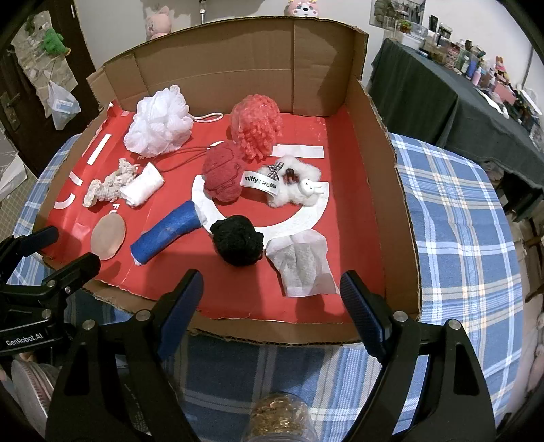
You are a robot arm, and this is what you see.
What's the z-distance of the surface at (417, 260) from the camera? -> 8.7 cm.
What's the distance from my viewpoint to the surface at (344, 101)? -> 23.0 cm.
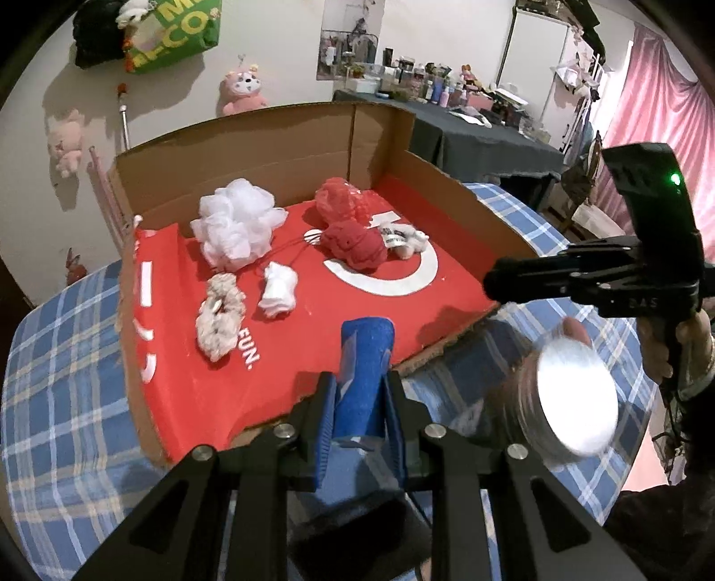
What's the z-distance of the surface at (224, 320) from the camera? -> 18.9 cm.
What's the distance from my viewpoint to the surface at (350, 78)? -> 89.3 cm.
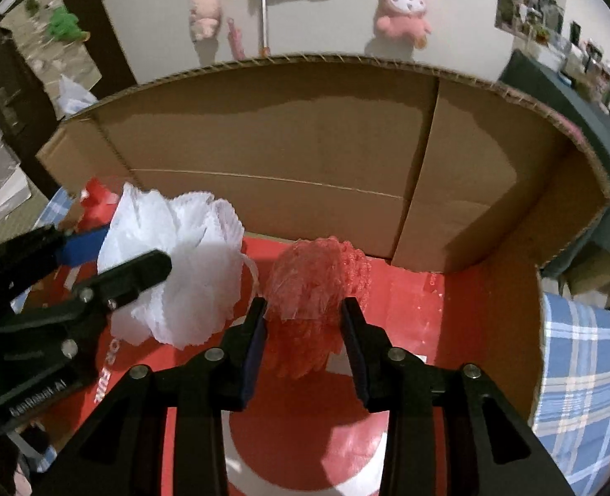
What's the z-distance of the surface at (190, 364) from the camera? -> 7.1 cm.
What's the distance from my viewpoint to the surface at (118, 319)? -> 11.6 cm.
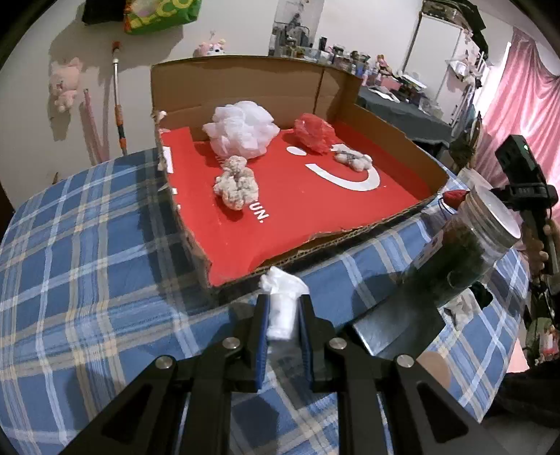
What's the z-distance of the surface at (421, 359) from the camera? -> 13.8 cm.
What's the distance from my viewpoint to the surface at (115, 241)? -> 17.7 cm.
